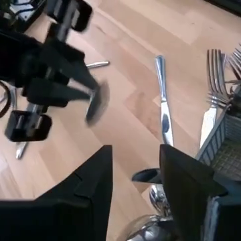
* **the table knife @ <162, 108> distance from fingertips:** 34.2 centimeters
